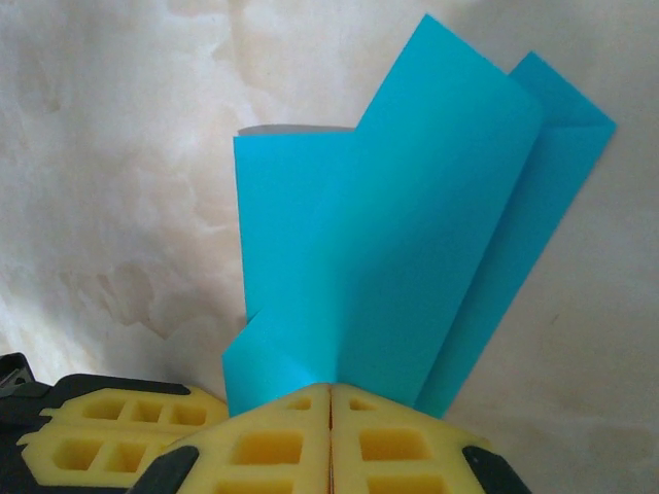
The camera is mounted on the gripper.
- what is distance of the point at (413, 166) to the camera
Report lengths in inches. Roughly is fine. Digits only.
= 3
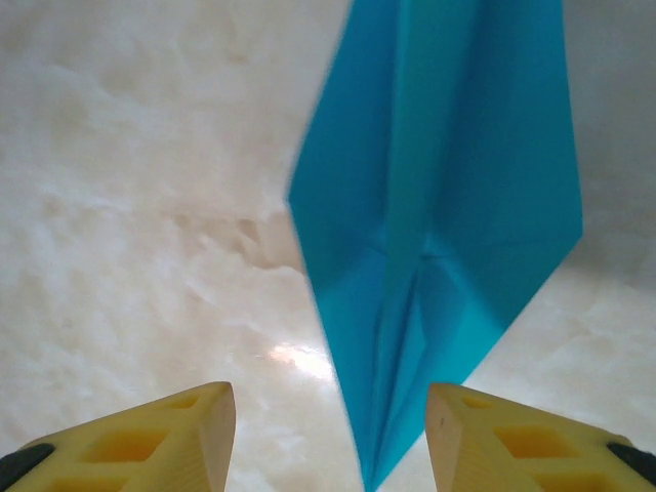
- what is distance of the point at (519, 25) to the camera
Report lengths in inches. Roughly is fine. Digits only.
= 5
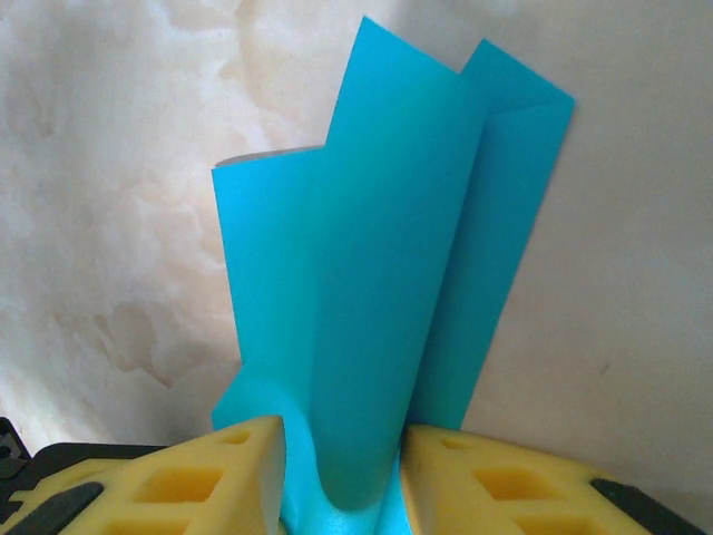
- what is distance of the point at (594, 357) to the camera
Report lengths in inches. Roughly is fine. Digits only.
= 3
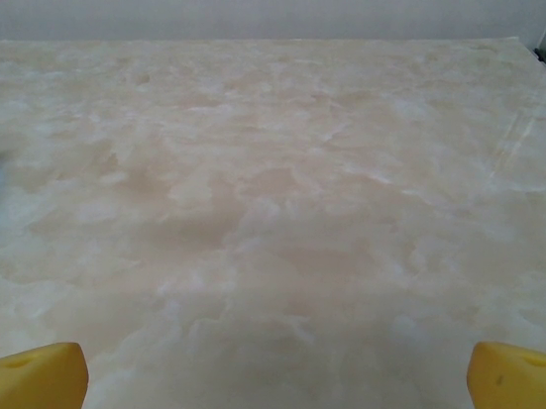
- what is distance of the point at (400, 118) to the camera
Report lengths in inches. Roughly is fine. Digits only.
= 12
